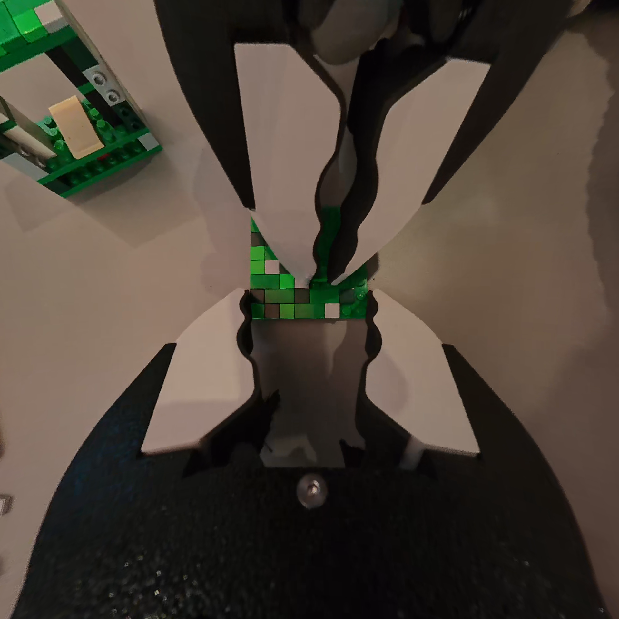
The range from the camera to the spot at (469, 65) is 66 mm.
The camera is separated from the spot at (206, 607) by 37 mm.
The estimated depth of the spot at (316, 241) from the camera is 106 mm.
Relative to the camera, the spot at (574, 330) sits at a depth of 143 mm.
